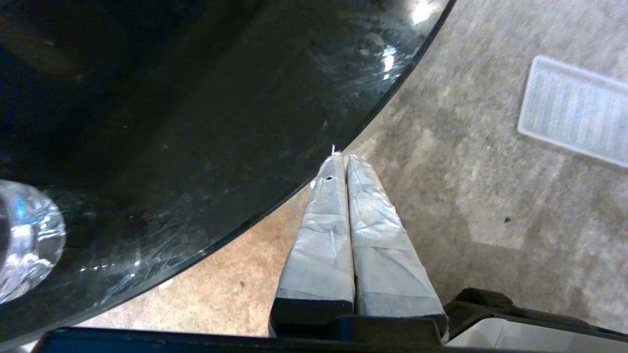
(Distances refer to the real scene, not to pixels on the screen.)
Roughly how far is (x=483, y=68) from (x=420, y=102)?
0.552ft

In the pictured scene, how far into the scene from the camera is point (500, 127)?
68.2 centimetres

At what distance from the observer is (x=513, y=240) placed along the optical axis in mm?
655

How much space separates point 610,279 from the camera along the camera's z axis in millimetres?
656

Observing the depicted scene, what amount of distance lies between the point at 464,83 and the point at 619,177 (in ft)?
1.29

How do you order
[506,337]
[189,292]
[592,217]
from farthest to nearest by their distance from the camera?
[592,217]
[189,292]
[506,337]

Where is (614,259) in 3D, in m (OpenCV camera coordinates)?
(0.633, 0.161, 0.661)

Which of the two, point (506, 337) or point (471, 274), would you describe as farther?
point (471, 274)

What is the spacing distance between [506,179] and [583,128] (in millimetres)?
218

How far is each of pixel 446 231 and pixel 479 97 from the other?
0.995 feet

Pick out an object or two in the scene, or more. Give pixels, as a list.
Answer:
- round black glass table (171, 123)

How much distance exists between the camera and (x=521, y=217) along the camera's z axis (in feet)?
2.17

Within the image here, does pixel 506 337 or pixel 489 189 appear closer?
pixel 506 337

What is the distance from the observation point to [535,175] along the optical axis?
26.52 inches

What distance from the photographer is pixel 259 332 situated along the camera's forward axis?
0.61m

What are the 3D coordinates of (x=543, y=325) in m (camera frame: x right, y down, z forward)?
(0.283, 0.176, 0.387)

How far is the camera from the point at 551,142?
683 millimetres

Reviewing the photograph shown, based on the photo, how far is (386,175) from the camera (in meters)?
0.66
